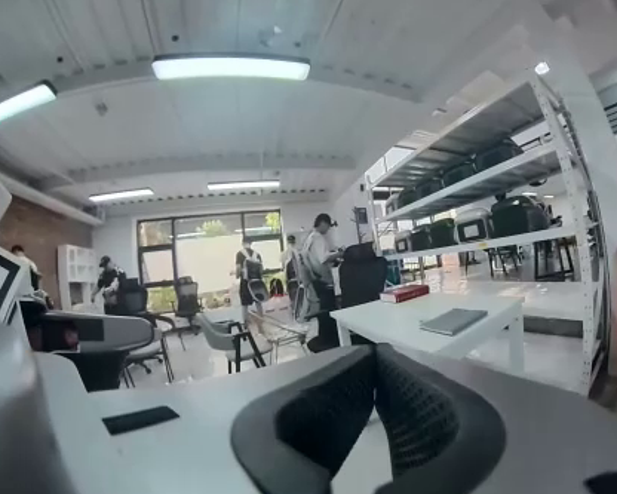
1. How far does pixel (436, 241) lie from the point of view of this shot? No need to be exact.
approximately 180cm
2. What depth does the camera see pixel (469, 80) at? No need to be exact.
approximately 163cm
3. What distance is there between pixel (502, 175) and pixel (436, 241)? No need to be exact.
approximately 83cm
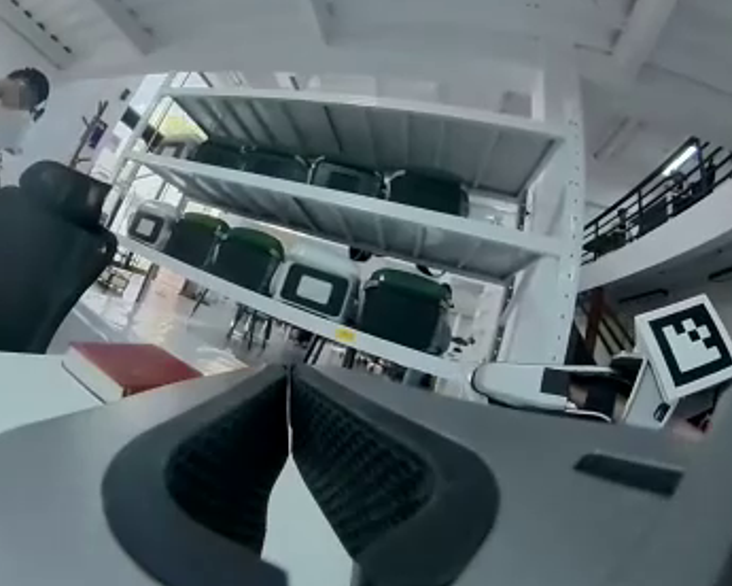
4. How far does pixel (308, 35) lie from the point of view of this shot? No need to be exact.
approximately 200cm
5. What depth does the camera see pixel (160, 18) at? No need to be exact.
approximately 194cm
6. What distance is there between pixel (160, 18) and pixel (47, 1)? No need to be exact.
approximately 183cm
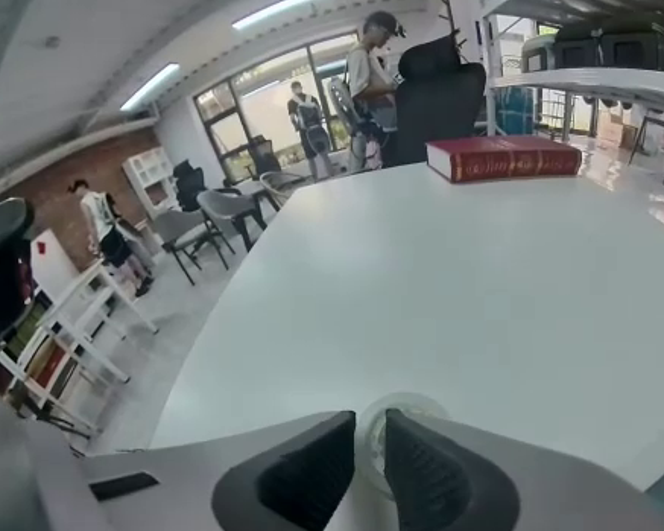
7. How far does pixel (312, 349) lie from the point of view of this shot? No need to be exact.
approximately 18cm
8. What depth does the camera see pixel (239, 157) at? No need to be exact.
approximately 554cm
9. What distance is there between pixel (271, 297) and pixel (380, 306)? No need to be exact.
approximately 13cm
